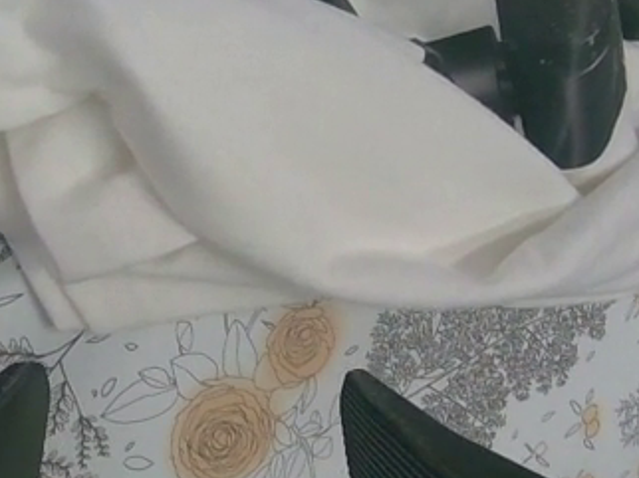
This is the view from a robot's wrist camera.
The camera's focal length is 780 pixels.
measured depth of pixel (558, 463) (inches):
14.1
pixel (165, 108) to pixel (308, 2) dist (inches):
2.1
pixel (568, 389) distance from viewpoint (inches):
13.9
